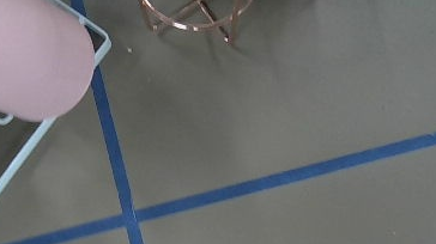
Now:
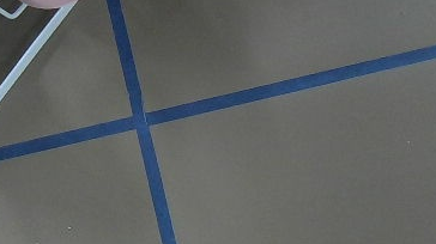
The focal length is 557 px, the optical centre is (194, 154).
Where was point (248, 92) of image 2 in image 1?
[234, 188]
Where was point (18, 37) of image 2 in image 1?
[9, 140]
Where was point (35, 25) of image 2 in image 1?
[25, 129]
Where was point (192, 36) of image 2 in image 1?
[178, 134]
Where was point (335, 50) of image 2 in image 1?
[319, 144]
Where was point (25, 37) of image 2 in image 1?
[16, 140]
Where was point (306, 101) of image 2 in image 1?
[291, 195]
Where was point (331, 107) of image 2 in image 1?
[316, 200]
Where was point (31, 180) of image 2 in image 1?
out of view
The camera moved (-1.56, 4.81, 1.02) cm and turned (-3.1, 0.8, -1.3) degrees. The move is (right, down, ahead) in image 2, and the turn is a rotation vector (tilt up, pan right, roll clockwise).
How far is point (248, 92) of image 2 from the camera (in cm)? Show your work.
Match in image 1: (234, 188)
Lens distortion: small
Corrected for the turn = (234, 188) rotated by (3.1, -0.8, 1.3) degrees = (226, 159)
Parallax in y = 159 - 92 = 67 px
Pixels from centre = 159 - 154 = 5 px
Depth = (focal length * move down - pixels from centre * move ahead) / parallax = (557 * 4.81 - 5 * 1.02) / 67 = (2679.17 - 5.1) / 67 = 2674.07 / 67 = 39.9 cm
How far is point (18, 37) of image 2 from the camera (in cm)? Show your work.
Match in image 1: (9, 140)
Lens distortion: small
Corrected for the turn = (9, 140) rotated by (3.1, -0.8, 1.3) degrees = (0, 105)
Parallax in y = 105 - 37 = 68 px
Pixels from centre = 105 - 154 = -49 px
Depth = (focal length * move down - pixels from centre * move ahead) / parallax = (557 * 4.81 - (-49) * 1.02) / 68 = (2679.17 - (-49.98)) / 68 = 2729.15 / 68 = 40.1 cm
